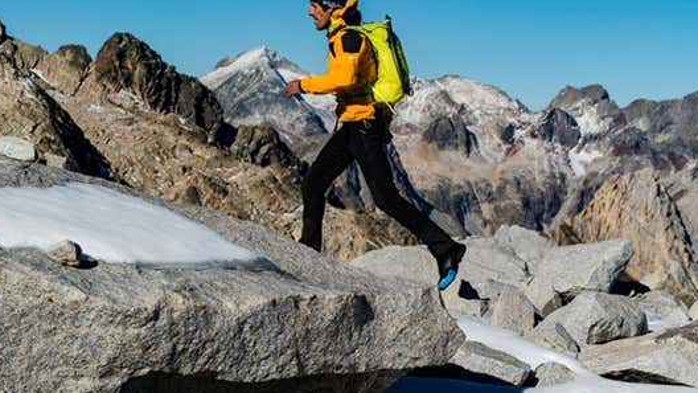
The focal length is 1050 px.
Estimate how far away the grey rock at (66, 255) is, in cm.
832.8
